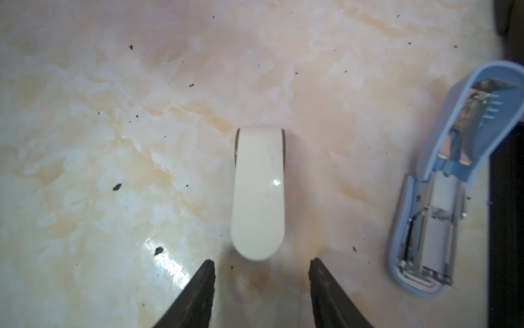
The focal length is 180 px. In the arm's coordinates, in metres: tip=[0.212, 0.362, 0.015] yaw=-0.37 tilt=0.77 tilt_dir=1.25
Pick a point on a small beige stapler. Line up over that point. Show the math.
Small beige stapler: pixel (257, 216)
Going straight down, the gripper lands at: (259, 264)
Offset right in the picture ≈ 0.000 m
Offset up in the picture ≈ 0.024 m
Picture right, in the arm's axes = (cos(yaw), sin(yaw)) = (cos(-0.37), sin(-0.37)) = (0.932, -0.362)
Picture up, in the arm's axes = (-sin(yaw), cos(yaw)) = (0.362, 0.932)
Move = offset right × picture right + offset up × picture up = 0.000 × (0.932, -0.362) + 0.024 × (0.362, 0.932) = (0.009, 0.022) m
Target = tip + move = (0.212, 0.362) + (0.009, 0.022) = (0.221, 0.384) m
Distance to move = √(0.009² + 0.022²) = 0.024 m
Lined up already (within 0.02 m)? 0.024 ≥ 0.02, so no
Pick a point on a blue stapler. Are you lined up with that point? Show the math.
Blue stapler: pixel (475, 124)
Going straight down, the gripper lands at: (259, 264)
Offset right in the picture ≈ 0.117 m
Offset up in the picture ≈ 0.069 m
Picture right, in the arm's axes = (cos(yaw), sin(yaw)) = (cos(-0.37), sin(-0.37)) = (0.932, -0.362)
Picture up, in the arm's axes = (-sin(yaw), cos(yaw)) = (0.362, 0.932)
Move = offset right × picture right + offset up × picture up = 0.117 × (0.932, -0.362) + 0.069 × (0.362, 0.932) = (0.134, 0.022) m
Target = tip + move = (0.212, 0.362) + (0.134, 0.022) = (0.346, 0.384) m
Distance to move = √(0.134² + 0.022²) = 0.136 m
Lined up (within 0.02 m)? 0.136 ≥ 0.02, so no
